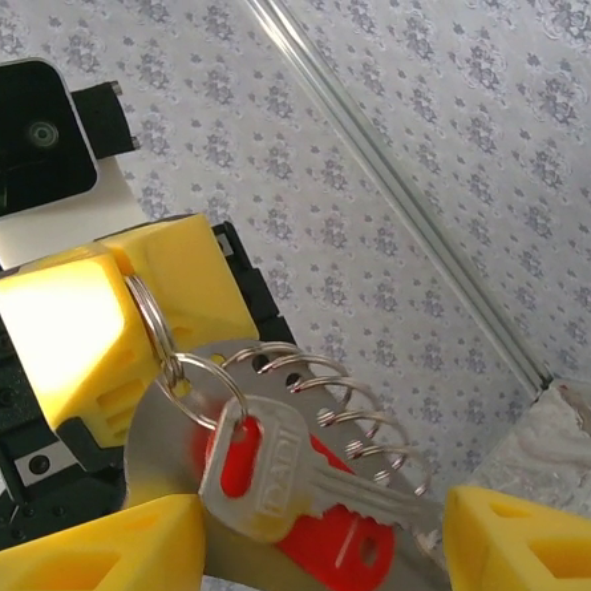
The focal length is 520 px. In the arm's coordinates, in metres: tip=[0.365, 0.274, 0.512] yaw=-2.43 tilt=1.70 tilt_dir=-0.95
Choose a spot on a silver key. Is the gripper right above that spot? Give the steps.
Silver key: pixel (295, 484)
Spot straight below the gripper: (382, 582)
Error right in the image ≈ -0.003 m
Error up in the image ≈ 0.005 m
Image right, in the arm's axes = (cos(yaw), sin(yaw)) = (cos(-2.43), sin(-2.43)) = (-0.757, -0.653)
Image up, in the arm's axes = (-sin(yaw), cos(yaw)) = (0.653, -0.757)
Move = error right × image right + error up × image up = -0.003 × (-0.757, -0.653) + 0.005 × (0.653, -0.757) = (0.006, -0.002) m
Goal = tip + move = (0.365, 0.274) + (0.006, -0.002) = (0.371, 0.272) m
Distance to move = √(0.006² + (-0.002)²) = 0.006 m
Lined up (within 0.02 m)? 0.006 < 0.02, so yes
